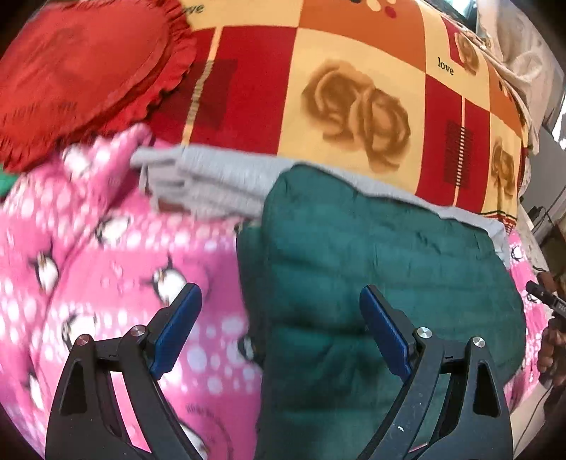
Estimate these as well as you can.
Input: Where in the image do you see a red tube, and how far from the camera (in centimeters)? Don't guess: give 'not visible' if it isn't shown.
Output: not visible
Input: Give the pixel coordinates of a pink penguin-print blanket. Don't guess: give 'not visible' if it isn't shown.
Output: x=106, y=269
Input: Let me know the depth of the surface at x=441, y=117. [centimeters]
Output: 30.6 centimeters
